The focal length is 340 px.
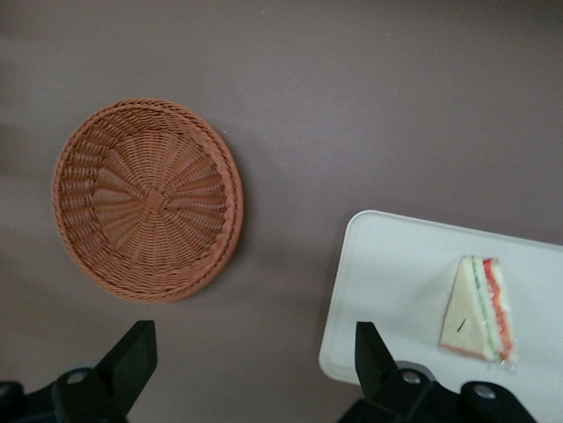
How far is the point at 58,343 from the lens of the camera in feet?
1.923

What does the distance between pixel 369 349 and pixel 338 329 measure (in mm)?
425

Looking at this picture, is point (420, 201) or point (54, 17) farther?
point (54, 17)

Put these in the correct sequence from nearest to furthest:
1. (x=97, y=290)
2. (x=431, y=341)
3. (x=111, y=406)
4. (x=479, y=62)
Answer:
(x=111, y=406)
(x=479, y=62)
(x=431, y=341)
(x=97, y=290)

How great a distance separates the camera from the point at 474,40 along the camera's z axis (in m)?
0.469

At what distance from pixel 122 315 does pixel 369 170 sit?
18.24 inches

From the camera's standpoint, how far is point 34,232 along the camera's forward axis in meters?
0.573

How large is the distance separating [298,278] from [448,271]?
0.220 m

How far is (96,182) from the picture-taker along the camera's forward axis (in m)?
0.539

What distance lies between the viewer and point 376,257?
508mm

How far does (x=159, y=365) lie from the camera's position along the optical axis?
0.567 metres

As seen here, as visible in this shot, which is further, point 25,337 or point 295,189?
point 25,337

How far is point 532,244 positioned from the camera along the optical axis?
0.482 meters

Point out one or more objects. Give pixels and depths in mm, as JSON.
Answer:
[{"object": "sandwich", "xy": [478, 308], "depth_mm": 496}, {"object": "reddish-brown wicker basket", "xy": [144, 198], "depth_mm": 529}, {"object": "cream tray", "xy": [396, 265], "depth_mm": 506}]

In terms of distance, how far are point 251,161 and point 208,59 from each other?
16.7 centimetres

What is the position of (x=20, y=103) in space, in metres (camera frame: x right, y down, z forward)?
(-0.431, -0.184, 0.556)

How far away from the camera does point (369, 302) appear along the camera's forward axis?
51.6 cm

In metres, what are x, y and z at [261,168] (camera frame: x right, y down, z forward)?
(-0.034, -0.072, 0.518)
